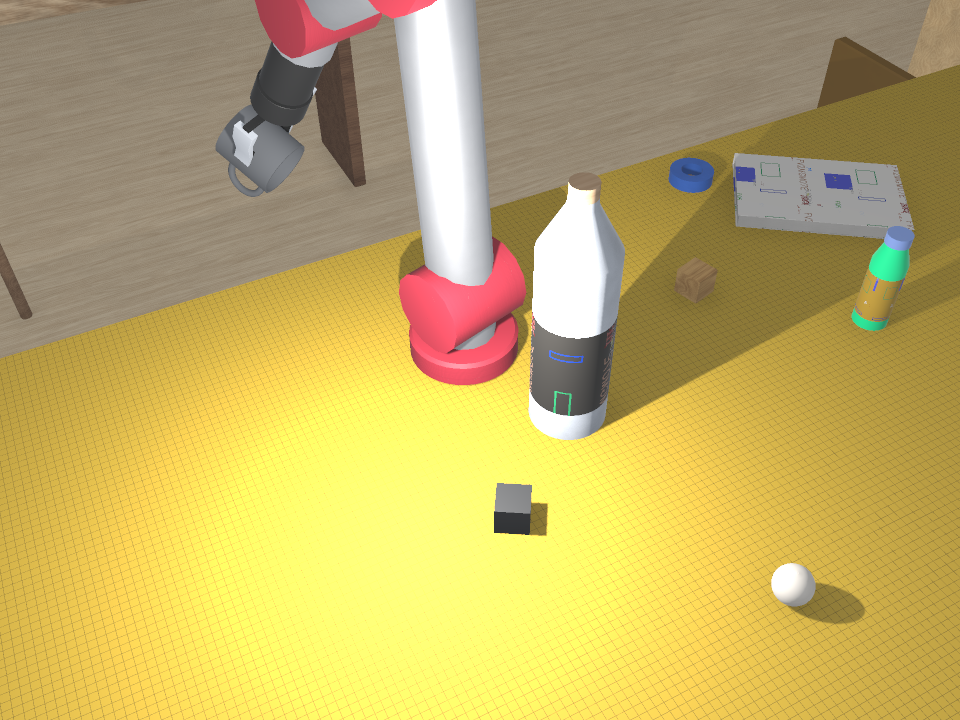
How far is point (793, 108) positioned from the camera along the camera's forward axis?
3.009 meters

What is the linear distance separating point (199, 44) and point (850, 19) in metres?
2.345

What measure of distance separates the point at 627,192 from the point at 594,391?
48.6cm

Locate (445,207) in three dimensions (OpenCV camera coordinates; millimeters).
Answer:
(-36, -158, 982)

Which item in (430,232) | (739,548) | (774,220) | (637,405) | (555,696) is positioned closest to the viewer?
(555,696)

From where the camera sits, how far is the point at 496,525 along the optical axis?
96.1cm

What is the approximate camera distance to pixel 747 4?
3552 millimetres

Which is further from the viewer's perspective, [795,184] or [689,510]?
[795,184]

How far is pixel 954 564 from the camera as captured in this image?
0.937 metres

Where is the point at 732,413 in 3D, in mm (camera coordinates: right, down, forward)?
(288, 61, 1084)

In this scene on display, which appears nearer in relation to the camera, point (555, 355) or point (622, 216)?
point (555, 355)

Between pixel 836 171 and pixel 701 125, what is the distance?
5.307 feet

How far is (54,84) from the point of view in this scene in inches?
124.92

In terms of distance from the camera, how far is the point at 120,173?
2787 millimetres

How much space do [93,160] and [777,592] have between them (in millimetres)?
2551

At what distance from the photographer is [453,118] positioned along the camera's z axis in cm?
91.8

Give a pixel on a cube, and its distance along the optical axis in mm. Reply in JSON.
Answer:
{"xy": [695, 280], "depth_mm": 1199}

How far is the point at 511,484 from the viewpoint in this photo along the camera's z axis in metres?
0.969
